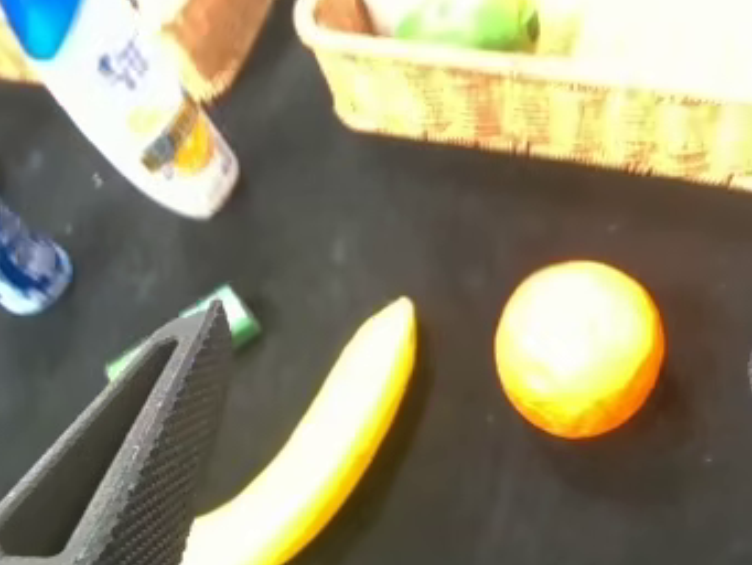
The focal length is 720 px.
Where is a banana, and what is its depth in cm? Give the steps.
Position in the image: (254, 530)
Opposite edges: (287, 443), (348, 494)
Apparent size = sqrt((348 - 287)^2 + (494 - 443)^2) = 80 px
Real size: about 3.6 cm
Distance from the camera = focal length * real size / apparent size = 720 * 3.6 / 80 = 32.4 cm
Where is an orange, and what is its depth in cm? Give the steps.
Position in the image: (583, 327)
Opposite edges: (539, 427), (617, 271)
Apparent size = sqrt((617 - 539)^2 + (427 - 271)^2) = 174 px
Real size: about 7.2 cm
Distance from the camera = focal length * real size / apparent size = 720 * 7.2 / 174 = 29.8 cm
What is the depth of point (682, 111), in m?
0.330
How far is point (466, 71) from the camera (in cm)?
35.9
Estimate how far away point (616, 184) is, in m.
0.379
